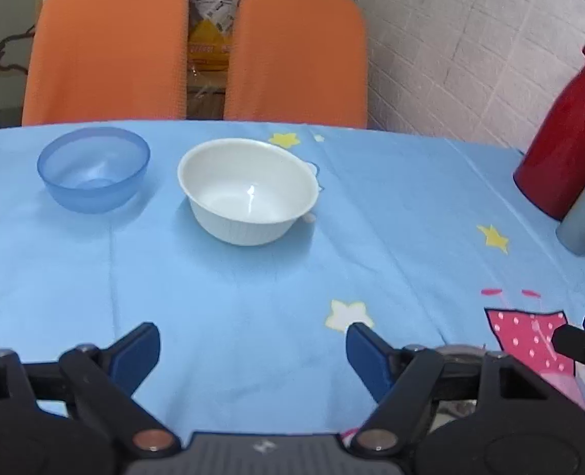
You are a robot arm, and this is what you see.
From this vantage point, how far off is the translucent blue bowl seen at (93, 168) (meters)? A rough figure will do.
0.33 m.

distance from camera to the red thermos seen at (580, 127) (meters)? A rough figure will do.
0.43 m.

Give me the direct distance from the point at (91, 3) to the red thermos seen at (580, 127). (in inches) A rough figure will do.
37 in.

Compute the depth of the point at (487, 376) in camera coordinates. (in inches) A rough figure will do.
3 in.

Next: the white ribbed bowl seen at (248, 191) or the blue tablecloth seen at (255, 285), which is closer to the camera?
The blue tablecloth.

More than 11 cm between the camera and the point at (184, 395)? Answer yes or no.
Yes.

